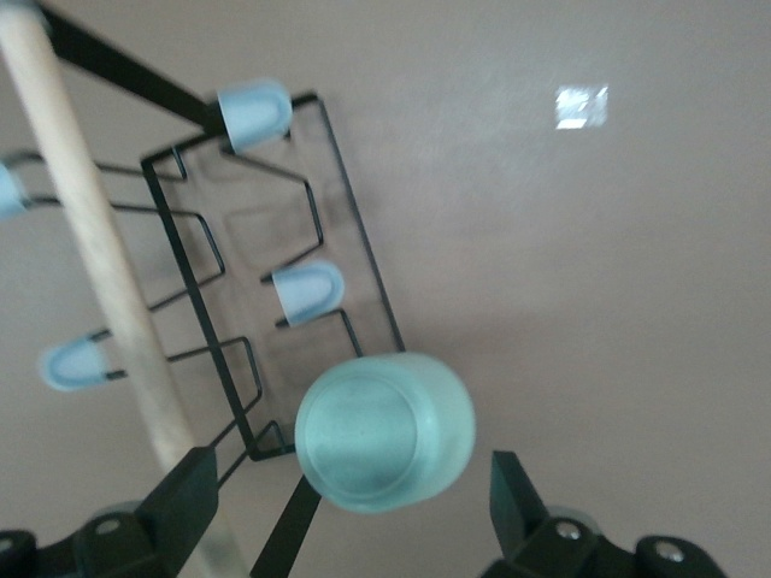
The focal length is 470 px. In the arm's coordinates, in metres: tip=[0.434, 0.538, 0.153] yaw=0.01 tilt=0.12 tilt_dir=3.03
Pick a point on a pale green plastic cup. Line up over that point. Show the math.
Pale green plastic cup: pixel (387, 426)
Going straight down, the gripper lands at: (369, 430)
Offset right in the image ≈ 0.007 m
Offset up in the image ≈ 0.002 m
Image right, in the arm's axes = (cos(yaw), sin(yaw)) = (cos(0.01), sin(0.01)) = (1.000, 0.010)
Image up, in the arm's axes = (-sin(yaw), cos(yaw)) = (-0.010, 1.000)
Move = offset right × image right + offset up × image up = 0.007 × (1.000, 0.010) + 0.002 × (-0.010, 1.000) = (0.007, 0.002) m
Goal = tip + move = (0.434, 0.538) + (0.007, 0.002) = (0.441, 0.540) m
Length of the move = √(0.007² + 0.002²) = 0.007 m
Lined up before moving (within 0.02 m)? 0.007 < 0.02, so yes
